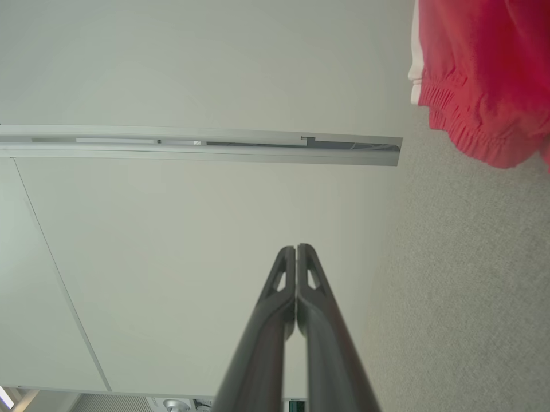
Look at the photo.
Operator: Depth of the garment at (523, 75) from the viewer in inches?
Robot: roughly 4.9 in
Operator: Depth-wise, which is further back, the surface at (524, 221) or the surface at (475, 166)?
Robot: the surface at (475, 166)
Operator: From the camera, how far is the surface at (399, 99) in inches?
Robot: roughly 25.9 in
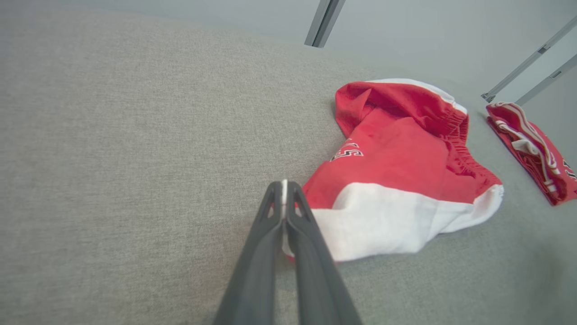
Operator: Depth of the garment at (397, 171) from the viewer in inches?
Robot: roughly 6.0 in
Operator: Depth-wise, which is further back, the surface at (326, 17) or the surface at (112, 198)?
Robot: the surface at (326, 17)
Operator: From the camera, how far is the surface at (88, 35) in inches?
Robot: roughly 8.4 in
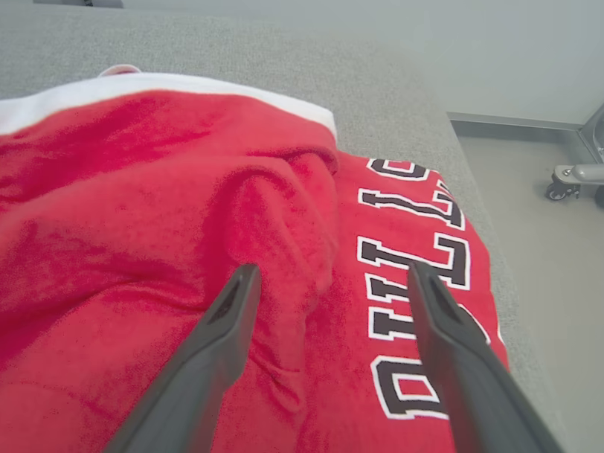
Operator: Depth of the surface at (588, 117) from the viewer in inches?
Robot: roughly 27.5 in
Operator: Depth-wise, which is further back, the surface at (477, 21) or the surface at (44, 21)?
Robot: the surface at (477, 21)
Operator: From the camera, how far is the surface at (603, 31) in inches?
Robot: roughly 22.2 in
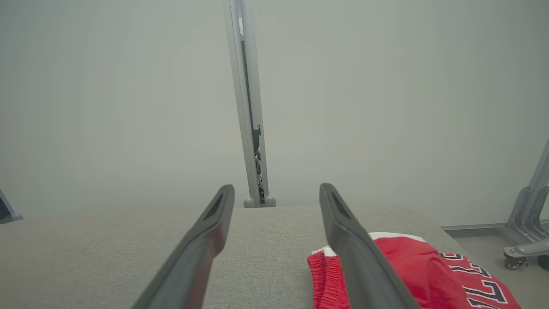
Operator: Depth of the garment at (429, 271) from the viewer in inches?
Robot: roughly 8.0 in
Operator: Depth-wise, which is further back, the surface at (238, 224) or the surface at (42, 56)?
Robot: the surface at (42, 56)
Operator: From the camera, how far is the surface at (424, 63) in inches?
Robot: roughly 24.0 in
